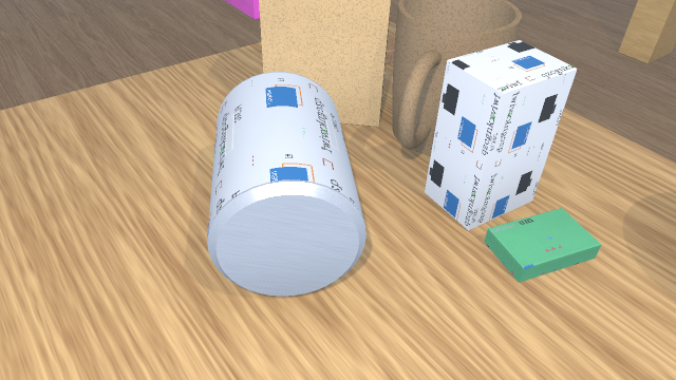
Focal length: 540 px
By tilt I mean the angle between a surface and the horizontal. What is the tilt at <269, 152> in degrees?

9°

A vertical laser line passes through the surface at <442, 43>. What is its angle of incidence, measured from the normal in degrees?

90°

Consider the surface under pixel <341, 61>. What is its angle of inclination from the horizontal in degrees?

90°

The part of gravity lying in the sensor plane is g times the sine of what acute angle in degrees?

51°

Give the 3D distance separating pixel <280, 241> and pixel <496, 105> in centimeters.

12 cm

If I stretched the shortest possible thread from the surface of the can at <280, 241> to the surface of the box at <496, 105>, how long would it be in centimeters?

5 cm

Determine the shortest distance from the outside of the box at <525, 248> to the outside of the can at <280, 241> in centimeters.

8 cm

